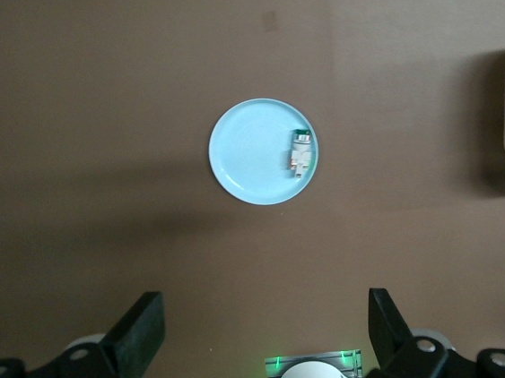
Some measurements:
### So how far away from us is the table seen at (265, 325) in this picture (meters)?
Maybe 0.691 m.

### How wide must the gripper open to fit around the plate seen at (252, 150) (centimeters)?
About 18.9 cm across.

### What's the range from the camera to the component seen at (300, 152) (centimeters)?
57.7 cm from the camera.

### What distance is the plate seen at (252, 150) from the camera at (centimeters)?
I'd estimate 60.7 cm.

